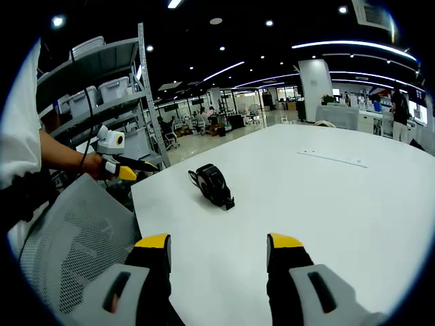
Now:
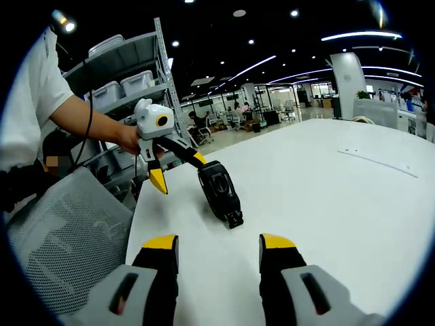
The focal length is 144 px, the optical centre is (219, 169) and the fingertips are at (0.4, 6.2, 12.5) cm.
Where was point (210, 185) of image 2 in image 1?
[210, 181]
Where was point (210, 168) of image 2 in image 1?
[208, 168]
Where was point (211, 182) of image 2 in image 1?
[210, 178]
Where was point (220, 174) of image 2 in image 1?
[217, 173]
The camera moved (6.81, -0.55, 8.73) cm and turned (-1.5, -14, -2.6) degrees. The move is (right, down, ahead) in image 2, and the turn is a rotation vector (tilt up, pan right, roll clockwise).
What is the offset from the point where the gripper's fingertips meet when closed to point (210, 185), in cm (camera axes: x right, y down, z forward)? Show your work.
Same point in image 1: (210, 181)
Lens distortion: small
Without the rotation = (210, 181) rotated by (1.5, 14, 2.6) degrees = (245, 178)
Parallax in x = 245 - 210 = 35 px
Pixels from centre = 245 - 219 = 26 px
Depth = (focal length × move right - pixels from centre × move ahead) / parallax = (144 × 6.81 - 26 × 8.73) / 35 = (980.64 - 226.98) / 35 = 753.66 / 35 = 21.5 cm
Right of the camera = (x - centre x) × depth / focal length = (210 - 219) × 21.5 / 144 = -1.3 cm
Down from the camera = (y - centre y) × depth / focal length = (185 - 169) × 21.5 / 144 = 2.4 cm
Offset = (right, down, depth) - fingertips = (-1.3, 2.4, 21.5) - (0.4, 6.2, 12.5) = (-1.7, -3.8, 9.0) cm
Between the fingers? no
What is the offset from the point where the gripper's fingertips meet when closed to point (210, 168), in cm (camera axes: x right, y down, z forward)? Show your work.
Same point in image 1: (208, 168)
Lens distortion: small
Without the rotation = (208, 168) rotated by (1.5, 14, 2.6) degrees = (244, 164)
Parallax in x = 244 - 210 = 34 px
Pixels from centre = 244 - 219 = 25 px
Depth = (focal length × move right - pixels from centre × move ahead) / parallax = (144 × 6.81 - 25 × 8.73) / 34 = (980.64 - 218.25) / 34 = 762.39 / 34 = 22.4 cm
Right of the camera = (x - centre x) × depth / focal length = (210 - 219) × 22.4 / 144 = -1.4 cm
Down from the camera = (y - centre y) × depth / focal length = (168 - 169) × 22.4 / 144 = -0.2 cm
Offset = (right, down, depth) - fingertips = (-1.4, -0.2, 22.4) - (0.4, 6.2, 12.5) = (-1.8, -6.4, 9.9) cm
Between the fingers? no
